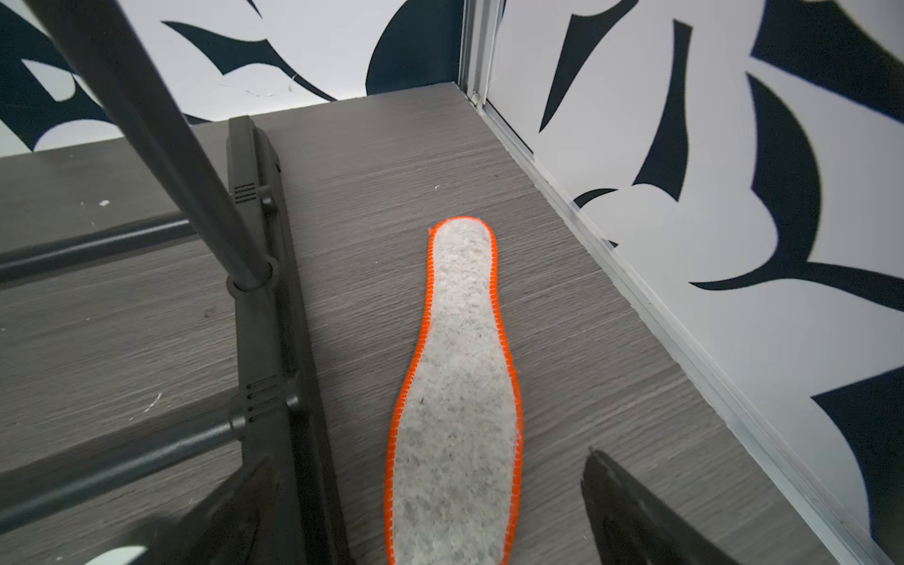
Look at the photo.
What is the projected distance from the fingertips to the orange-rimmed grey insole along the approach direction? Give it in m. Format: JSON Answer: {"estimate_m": 0.082}
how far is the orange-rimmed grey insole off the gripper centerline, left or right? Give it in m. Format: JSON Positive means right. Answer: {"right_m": 0.011}
